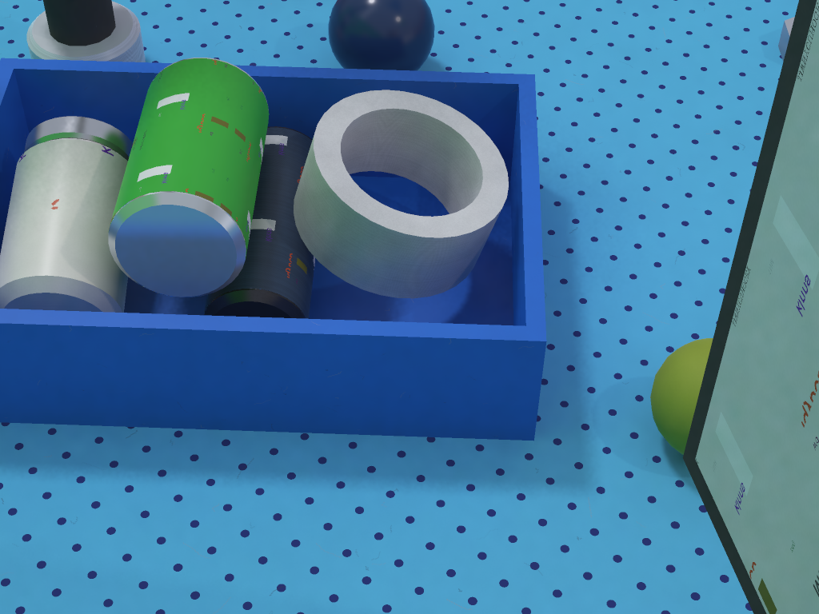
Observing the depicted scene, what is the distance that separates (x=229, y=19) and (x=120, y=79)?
0.175 metres

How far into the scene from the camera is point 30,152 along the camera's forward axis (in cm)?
74.1

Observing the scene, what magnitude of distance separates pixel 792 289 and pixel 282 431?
14.18 inches

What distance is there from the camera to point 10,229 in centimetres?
71.8

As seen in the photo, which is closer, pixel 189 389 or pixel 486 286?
pixel 189 389

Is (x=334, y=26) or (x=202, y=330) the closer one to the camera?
(x=202, y=330)

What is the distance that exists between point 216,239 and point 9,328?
0.105 metres

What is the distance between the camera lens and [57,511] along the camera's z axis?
2.220 feet

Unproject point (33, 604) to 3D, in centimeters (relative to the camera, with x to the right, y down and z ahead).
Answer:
(-17.0, 13.5, 64.2)

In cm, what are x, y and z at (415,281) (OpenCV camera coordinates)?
(0.3, -1.3, 72.0)

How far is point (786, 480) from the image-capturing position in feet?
1.400

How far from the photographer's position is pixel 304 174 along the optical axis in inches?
28.66

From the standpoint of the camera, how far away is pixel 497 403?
2.259 feet

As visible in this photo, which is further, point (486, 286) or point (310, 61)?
point (310, 61)

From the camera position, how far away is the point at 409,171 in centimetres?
78.2

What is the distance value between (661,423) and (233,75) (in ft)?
0.925

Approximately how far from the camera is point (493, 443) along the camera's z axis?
708 millimetres
